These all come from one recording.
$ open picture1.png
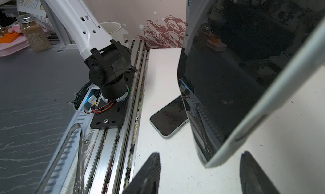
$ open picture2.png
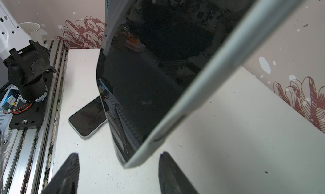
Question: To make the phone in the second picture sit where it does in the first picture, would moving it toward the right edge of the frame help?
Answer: yes

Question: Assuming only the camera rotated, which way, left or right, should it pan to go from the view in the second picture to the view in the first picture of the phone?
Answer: left

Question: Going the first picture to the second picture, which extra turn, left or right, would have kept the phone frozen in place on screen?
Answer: left

